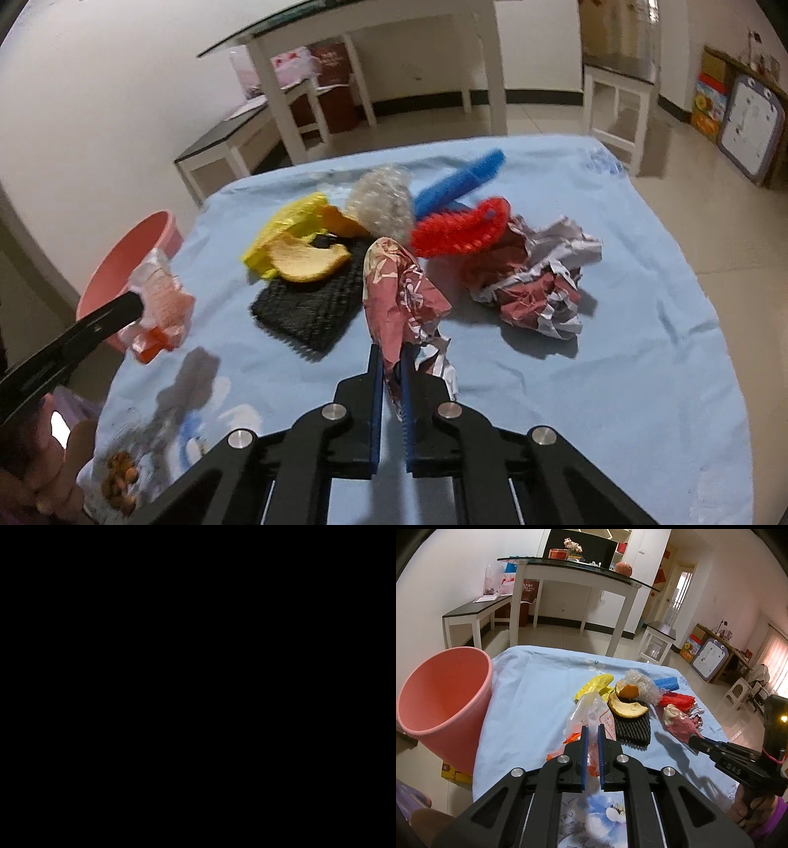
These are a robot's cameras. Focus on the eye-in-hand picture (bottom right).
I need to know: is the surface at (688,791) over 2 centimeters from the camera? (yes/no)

Yes.

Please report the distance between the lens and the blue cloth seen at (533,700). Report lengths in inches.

8.8 inches.

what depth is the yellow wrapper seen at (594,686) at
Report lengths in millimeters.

252 millimeters.

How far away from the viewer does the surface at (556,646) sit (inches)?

54.4 inches.

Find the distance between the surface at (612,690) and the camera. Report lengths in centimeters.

29.4 centimeters.

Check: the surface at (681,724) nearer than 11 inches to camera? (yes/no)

Yes.

